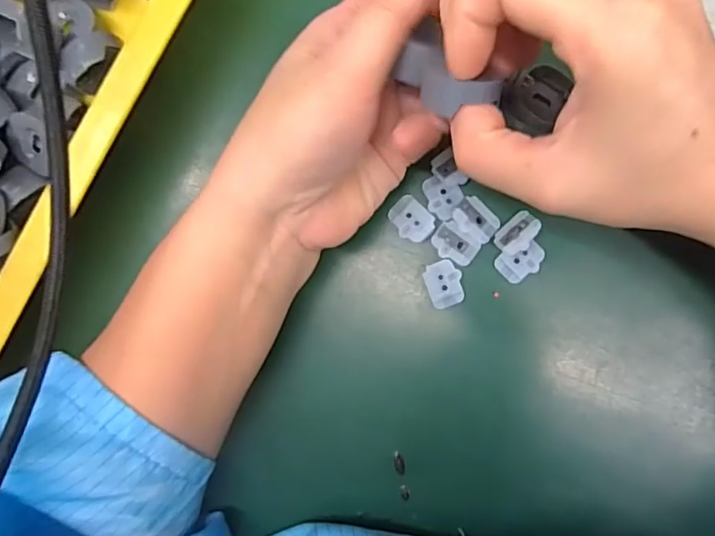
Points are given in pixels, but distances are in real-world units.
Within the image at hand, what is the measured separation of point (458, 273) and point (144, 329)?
13.3 cm

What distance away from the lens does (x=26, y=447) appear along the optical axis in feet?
0.69

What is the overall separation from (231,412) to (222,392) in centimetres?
1.5

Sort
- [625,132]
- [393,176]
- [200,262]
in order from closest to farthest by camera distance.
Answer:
1. [625,132]
2. [200,262]
3. [393,176]

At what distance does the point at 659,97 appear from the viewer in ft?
0.45

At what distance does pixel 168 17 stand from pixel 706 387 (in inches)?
11.46

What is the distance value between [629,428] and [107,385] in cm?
22.5

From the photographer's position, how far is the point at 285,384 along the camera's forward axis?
0.28 m

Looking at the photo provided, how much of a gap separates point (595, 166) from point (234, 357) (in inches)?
6.22

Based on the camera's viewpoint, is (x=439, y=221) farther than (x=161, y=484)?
Yes

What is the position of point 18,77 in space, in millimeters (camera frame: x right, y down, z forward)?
(-146, -84, 276)

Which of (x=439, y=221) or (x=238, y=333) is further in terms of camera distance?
(x=439, y=221)

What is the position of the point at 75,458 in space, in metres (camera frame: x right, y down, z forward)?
(-0.098, 0.069, 0.215)

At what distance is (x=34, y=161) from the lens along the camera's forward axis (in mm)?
267

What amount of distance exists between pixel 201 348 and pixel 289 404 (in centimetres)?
7.1

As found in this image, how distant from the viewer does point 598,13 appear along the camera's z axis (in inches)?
5.15

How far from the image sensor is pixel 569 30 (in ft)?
0.44

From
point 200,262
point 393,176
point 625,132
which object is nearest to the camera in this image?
point 625,132

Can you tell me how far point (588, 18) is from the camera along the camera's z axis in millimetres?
132

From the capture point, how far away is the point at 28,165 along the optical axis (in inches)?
10.48

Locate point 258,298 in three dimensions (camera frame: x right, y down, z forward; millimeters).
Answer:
(-37, 12, 228)

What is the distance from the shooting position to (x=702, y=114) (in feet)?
0.47

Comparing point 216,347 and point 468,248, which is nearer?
point 216,347
